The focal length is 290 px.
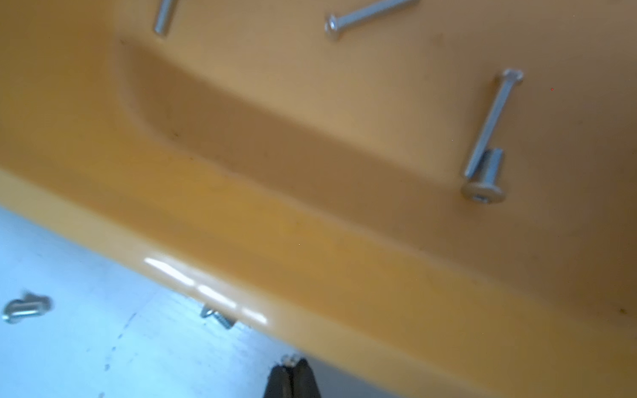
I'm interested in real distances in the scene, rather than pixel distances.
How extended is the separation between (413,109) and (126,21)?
0.360ft

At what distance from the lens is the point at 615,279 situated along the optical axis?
0.353 ft

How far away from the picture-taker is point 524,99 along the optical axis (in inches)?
4.26

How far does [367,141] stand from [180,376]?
4.38 inches

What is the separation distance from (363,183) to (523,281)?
2.46 inches

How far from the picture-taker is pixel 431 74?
108 millimetres

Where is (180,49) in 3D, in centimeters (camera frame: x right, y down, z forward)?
(-5.2, -5.2, 10.5)

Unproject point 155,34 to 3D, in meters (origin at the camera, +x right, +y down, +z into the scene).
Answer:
(-0.062, -0.058, 0.105)

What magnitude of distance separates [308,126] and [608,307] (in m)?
0.116

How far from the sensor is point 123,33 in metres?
0.103

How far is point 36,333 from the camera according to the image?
0.104 metres

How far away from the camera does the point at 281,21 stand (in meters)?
0.107

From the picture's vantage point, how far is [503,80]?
0.352 ft

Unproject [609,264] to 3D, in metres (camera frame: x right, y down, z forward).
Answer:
(0.096, 0.021, 0.108)

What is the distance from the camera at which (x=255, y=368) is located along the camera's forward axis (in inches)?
4.14

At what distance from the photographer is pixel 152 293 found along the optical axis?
105mm

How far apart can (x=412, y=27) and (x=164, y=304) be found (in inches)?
5.21

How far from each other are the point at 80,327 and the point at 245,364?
7.1 centimetres
